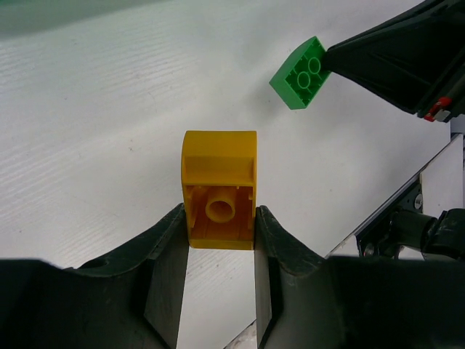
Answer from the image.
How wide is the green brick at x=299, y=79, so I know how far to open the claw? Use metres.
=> 0.035
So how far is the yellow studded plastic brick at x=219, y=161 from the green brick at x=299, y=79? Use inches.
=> 5.4
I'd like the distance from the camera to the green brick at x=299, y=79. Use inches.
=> 8.7
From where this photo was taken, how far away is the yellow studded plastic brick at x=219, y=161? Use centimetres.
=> 11.7
